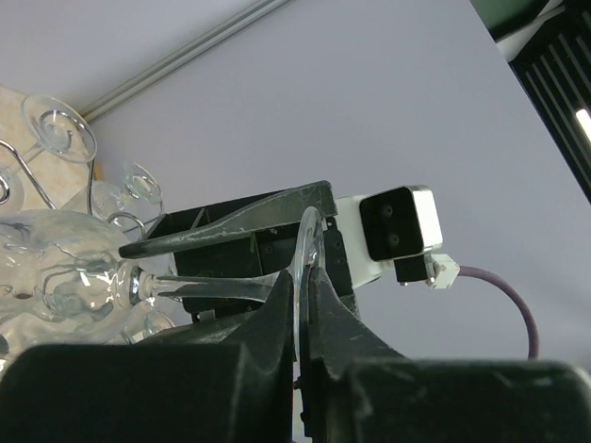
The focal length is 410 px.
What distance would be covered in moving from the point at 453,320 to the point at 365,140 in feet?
1.390

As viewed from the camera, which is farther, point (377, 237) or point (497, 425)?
point (377, 237)

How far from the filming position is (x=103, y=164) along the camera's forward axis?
3.407 ft

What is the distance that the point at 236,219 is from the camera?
0.205 meters

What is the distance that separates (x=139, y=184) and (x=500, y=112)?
28.21 inches

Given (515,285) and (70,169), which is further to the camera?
(70,169)

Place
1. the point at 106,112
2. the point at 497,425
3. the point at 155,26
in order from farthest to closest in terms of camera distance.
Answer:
the point at 106,112, the point at 155,26, the point at 497,425

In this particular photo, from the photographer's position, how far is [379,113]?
874 mm

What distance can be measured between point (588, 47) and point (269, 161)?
93.60 inches

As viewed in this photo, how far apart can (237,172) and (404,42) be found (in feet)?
1.528

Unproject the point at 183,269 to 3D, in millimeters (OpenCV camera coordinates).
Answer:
(-65, 28, 237)

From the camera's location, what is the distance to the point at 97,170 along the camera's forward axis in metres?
1.039

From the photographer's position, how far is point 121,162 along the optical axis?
3.369 feet

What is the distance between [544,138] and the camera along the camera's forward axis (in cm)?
79.6

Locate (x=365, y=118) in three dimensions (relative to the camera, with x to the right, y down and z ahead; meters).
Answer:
(0.152, -0.224, 0.881)

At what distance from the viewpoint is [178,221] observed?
24.3 cm

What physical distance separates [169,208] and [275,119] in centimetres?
33.8

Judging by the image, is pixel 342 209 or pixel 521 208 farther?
pixel 521 208

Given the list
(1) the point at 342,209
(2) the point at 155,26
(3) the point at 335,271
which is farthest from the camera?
(2) the point at 155,26

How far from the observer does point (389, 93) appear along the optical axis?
868 mm

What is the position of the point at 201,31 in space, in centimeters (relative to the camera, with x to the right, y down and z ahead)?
(-21.9, -44.2, 94.9)

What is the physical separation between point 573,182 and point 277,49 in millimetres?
683

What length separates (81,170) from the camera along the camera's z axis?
0.934 metres
